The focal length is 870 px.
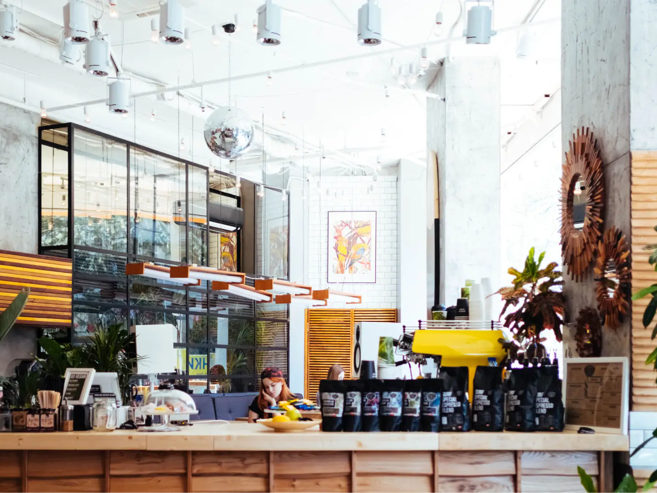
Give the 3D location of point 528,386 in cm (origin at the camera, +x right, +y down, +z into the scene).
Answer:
(91, 64, 398)

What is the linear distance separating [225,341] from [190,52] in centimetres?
568

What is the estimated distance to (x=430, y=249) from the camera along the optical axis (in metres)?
9.81

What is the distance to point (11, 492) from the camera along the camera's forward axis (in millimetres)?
4066

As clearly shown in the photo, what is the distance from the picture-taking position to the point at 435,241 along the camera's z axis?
9614 millimetres

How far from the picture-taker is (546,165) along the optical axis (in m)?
12.8

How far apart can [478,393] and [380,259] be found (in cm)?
1136

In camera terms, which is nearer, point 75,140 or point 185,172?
point 75,140

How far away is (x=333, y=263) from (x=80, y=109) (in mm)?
5885

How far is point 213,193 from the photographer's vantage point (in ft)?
45.6

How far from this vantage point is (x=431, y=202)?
971cm

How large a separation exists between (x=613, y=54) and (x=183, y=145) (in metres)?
9.57

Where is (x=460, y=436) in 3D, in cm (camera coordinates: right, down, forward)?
(59, 85, 389)

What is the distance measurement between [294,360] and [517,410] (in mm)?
11561

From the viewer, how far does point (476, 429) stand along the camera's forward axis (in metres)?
4.01

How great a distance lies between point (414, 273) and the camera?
15.2 metres

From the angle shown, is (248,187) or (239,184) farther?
(248,187)

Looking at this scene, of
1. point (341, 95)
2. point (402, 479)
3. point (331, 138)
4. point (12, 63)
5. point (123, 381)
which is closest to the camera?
point (402, 479)

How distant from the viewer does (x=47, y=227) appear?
1033cm

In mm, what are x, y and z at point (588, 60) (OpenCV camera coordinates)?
(1413, -1012, 4743)

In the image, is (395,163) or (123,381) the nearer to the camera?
(123,381)

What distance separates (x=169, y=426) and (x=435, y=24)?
5431mm

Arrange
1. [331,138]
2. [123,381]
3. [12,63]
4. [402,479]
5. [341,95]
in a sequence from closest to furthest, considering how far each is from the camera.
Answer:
[402,479]
[123,381]
[12,63]
[341,95]
[331,138]
